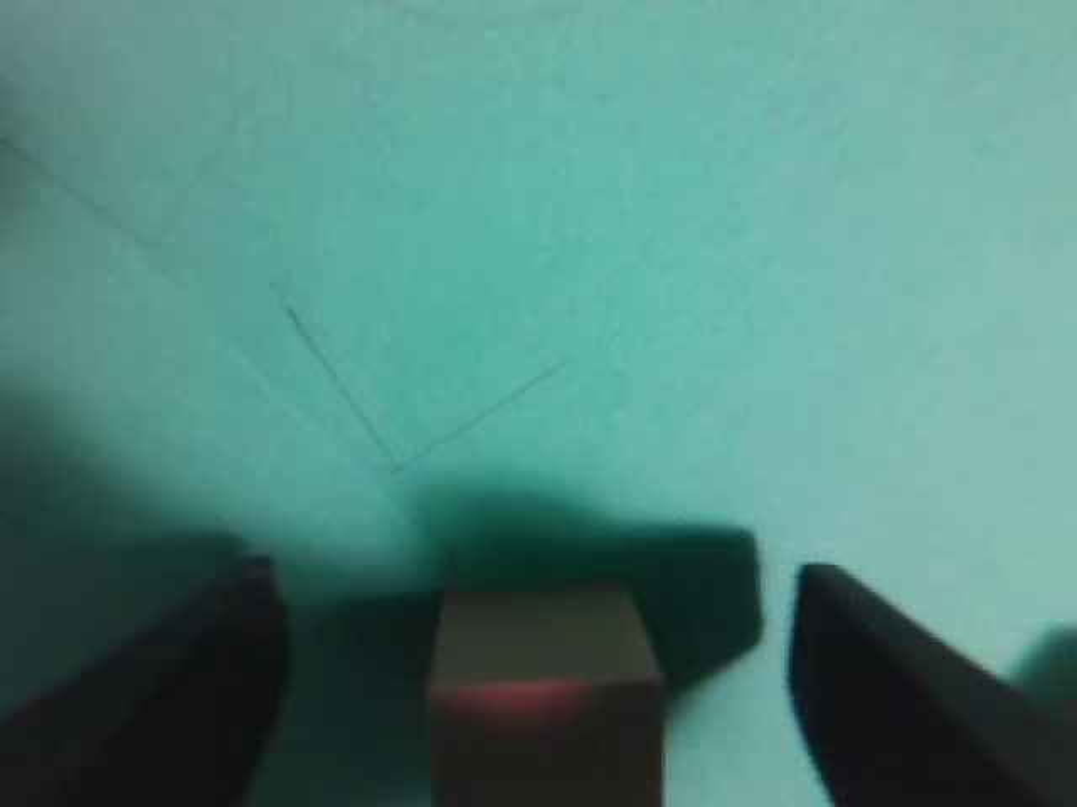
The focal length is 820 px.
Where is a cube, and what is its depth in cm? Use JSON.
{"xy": [542, 693], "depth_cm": 10.5}
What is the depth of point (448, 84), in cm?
11.7
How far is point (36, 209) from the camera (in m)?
0.118
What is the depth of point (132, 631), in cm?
13.0
